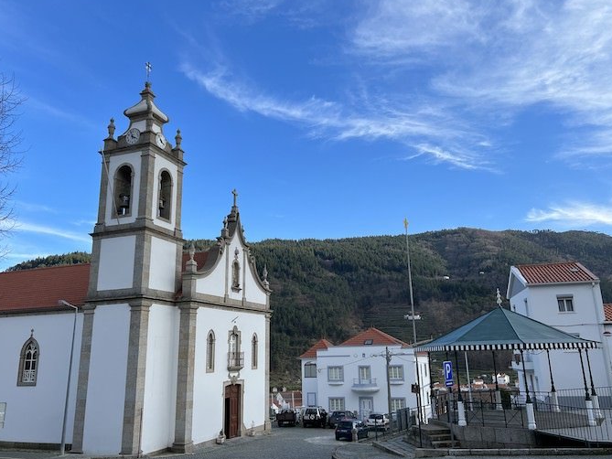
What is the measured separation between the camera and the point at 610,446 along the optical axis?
48.8ft

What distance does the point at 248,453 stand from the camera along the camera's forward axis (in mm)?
23217

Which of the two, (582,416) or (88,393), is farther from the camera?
(88,393)

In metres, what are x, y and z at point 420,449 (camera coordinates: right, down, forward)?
(3.71, 7.13, 16.57)

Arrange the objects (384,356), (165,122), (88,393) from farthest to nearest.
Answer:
1. (384,356)
2. (165,122)
3. (88,393)

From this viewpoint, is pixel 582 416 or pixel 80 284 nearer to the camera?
pixel 582 416

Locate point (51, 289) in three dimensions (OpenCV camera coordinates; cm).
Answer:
(-1390, 327, 2810)

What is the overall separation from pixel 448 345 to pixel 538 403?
6263mm

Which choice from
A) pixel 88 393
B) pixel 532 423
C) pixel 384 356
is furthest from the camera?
pixel 384 356

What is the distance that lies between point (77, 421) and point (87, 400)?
943 mm

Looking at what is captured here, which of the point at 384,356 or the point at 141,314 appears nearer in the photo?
the point at 141,314

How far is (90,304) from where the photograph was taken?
2459 centimetres

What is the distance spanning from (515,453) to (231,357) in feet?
56.2

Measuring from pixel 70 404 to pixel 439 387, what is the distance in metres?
57.9

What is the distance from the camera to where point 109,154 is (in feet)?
88.2

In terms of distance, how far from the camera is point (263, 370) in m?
32.8

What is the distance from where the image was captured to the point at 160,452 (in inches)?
921

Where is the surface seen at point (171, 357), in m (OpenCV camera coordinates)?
(-6.55, 6.22, 25.01)

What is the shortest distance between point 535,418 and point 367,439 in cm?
918

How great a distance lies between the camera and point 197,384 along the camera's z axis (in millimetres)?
25541

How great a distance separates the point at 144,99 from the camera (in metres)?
27.6

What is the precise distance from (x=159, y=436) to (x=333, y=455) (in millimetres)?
9117

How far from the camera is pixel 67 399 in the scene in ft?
74.9
